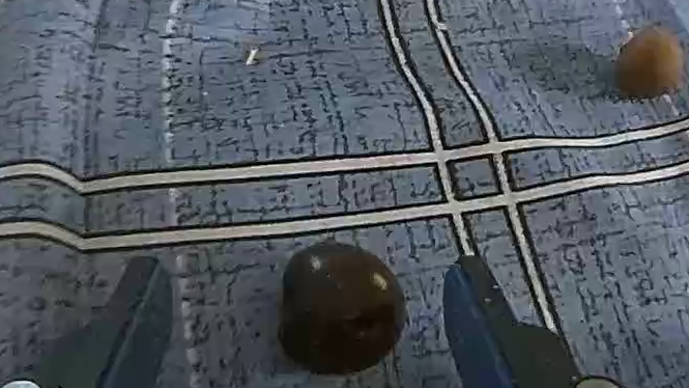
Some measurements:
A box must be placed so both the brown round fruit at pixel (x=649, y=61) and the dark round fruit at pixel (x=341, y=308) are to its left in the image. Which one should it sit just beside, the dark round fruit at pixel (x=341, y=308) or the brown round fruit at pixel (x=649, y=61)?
the brown round fruit

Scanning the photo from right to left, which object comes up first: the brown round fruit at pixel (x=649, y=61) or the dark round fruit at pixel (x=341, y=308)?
the brown round fruit

